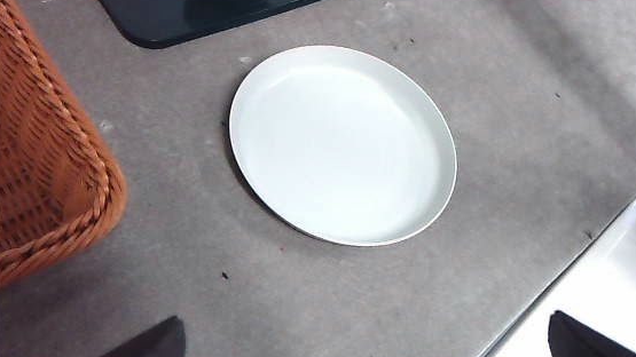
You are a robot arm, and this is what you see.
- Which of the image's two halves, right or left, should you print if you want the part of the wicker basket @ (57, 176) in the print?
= left
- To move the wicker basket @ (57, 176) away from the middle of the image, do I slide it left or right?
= left
